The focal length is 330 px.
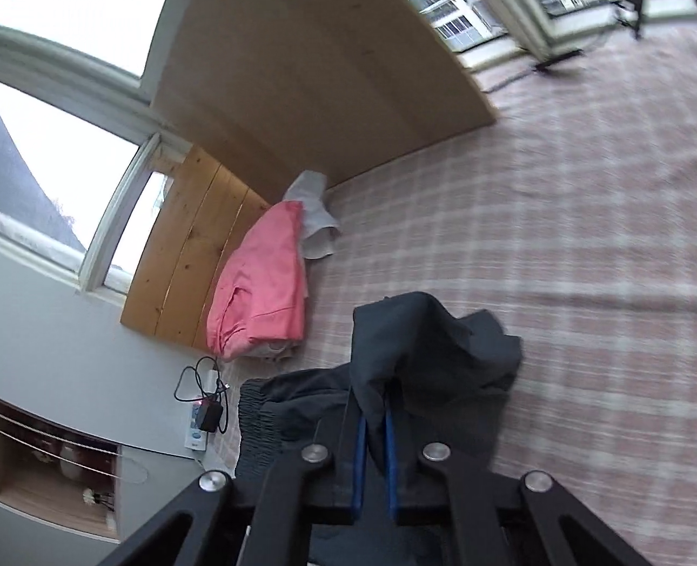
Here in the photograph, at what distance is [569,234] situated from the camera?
0.25m

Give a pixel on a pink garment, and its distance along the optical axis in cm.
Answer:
(260, 286), 47.5 cm

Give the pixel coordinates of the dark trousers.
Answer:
(418, 350)

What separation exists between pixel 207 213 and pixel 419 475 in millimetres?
771

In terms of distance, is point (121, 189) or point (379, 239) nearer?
point (379, 239)

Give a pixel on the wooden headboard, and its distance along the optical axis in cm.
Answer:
(185, 254), 69.0 cm

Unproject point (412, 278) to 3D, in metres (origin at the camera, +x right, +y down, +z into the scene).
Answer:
(0.072, -0.005, 0.369)

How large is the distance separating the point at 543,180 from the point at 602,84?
6.54 inches

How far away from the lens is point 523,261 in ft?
0.91

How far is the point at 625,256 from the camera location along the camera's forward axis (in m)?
0.20

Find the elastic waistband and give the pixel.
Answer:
(255, 416)

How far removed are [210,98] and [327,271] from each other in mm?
379

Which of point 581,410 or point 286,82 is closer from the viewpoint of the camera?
point 581,410

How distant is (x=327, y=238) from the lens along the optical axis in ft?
1.71

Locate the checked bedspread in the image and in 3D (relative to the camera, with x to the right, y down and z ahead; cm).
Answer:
(617, 264), at (21.6, -1.9, 20.3)

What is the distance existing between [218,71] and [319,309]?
1.378ft

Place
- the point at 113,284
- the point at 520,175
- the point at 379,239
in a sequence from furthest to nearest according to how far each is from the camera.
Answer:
the point at 113,284
the point at 379,239
the point at 520,175

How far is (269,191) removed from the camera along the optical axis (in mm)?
688

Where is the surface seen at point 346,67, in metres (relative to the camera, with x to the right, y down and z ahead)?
(-0.008, -0.278, 0.364)

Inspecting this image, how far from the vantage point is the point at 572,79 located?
0.29 m

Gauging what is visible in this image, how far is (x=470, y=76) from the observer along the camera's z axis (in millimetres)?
319

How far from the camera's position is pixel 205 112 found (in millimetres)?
523
